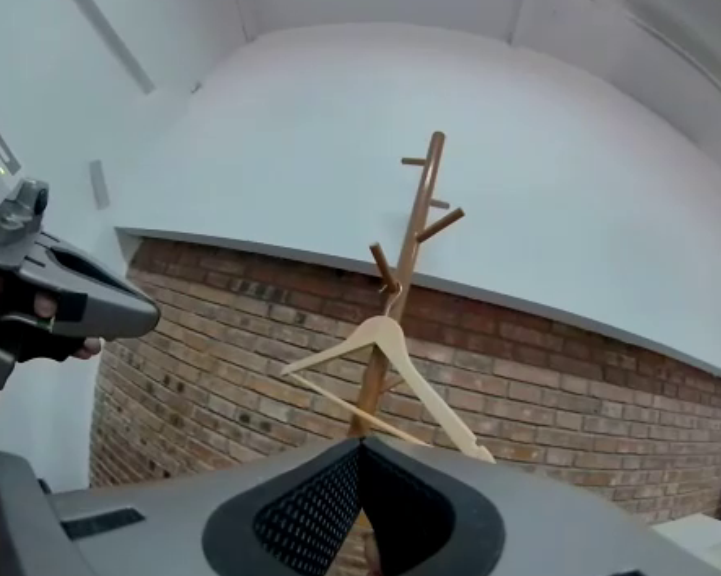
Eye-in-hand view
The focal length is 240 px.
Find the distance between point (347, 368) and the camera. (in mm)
682 mm.
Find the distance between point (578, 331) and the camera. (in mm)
631 mm.
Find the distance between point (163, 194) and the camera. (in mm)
832 mm.
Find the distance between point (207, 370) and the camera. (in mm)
725 mm.
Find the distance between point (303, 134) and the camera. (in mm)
805 mm.
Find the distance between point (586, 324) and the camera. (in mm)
544 mm.
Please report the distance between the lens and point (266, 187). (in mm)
747 mm.
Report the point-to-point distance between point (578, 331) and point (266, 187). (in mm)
1116 mm.
